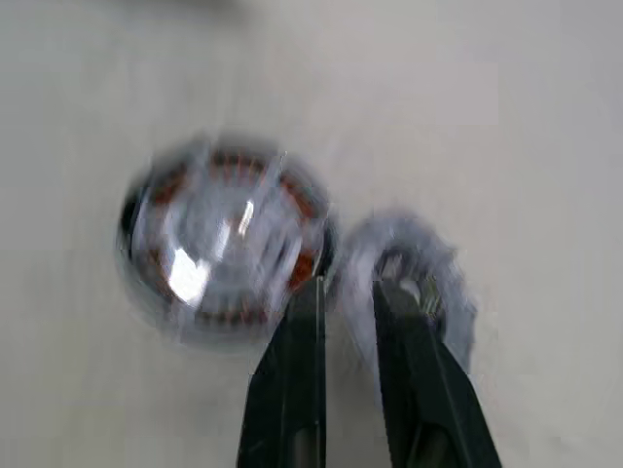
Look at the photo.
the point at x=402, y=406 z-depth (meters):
0.069
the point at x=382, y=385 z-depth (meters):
0.085
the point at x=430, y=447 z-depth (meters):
0.061
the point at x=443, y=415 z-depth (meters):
0.061
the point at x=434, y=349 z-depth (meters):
0.072
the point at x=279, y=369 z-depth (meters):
0.069
